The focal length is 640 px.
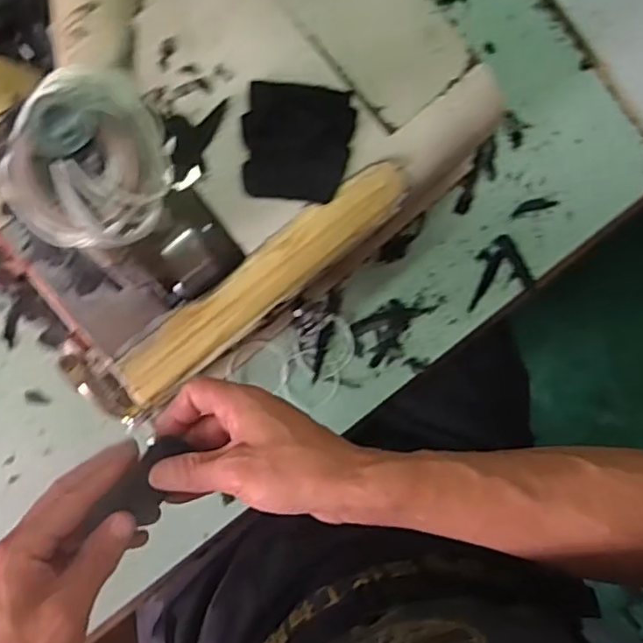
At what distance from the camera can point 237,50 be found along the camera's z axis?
0.435 m

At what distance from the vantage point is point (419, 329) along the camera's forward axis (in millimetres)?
599

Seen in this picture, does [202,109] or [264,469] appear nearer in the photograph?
[264,469]

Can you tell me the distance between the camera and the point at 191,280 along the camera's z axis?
427 mm

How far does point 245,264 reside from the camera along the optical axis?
1.424ft

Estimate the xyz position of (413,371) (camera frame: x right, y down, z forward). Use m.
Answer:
(0.084, 0.047, 0.598)

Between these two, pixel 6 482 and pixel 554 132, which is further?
pixel 554 132

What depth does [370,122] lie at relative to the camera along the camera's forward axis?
1.464 ft

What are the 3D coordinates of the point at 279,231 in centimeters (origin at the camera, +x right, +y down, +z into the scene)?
(-2.9, -6.2, 43.4)

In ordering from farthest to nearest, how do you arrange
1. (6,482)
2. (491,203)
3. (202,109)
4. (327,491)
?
(491,203) > (6,482) > (202,109) > (327,491)

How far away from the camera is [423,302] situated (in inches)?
23.66

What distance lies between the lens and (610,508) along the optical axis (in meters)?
0.350

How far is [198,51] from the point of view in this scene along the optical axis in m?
0.433

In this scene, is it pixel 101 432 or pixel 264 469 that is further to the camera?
pixel 101 432

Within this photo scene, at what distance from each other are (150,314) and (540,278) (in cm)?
38.0

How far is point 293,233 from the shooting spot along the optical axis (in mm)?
435

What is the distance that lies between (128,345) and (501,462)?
244 mm

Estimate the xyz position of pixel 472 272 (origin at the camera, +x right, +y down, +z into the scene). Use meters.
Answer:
(0.141, -0.046, 0.611)

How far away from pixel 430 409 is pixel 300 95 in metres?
0.326

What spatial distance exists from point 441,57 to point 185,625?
19.39 inches

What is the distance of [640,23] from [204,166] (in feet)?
1.595

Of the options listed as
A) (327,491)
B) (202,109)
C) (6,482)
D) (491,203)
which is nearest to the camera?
(327,491)

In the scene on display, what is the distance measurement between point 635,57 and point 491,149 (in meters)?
0.185
